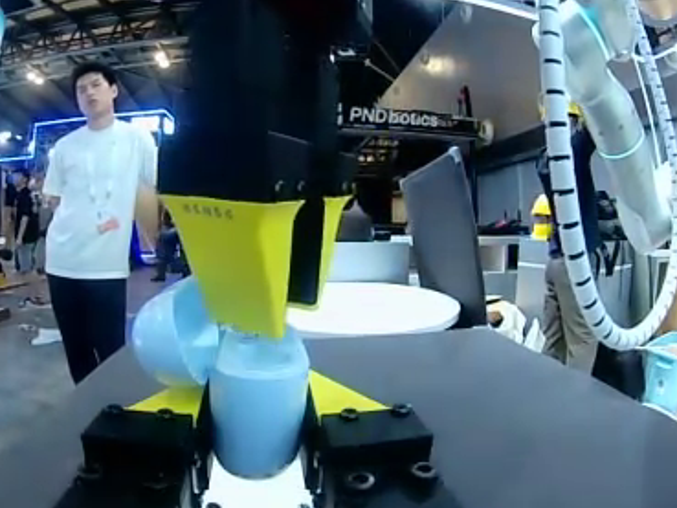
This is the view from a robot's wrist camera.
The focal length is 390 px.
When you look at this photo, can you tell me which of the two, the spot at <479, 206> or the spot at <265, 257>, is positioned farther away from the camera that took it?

the spot at <479, 206>

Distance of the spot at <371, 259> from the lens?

~1.50 m

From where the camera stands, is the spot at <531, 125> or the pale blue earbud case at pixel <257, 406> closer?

the pale blue earbud case at pixel <257, 406>

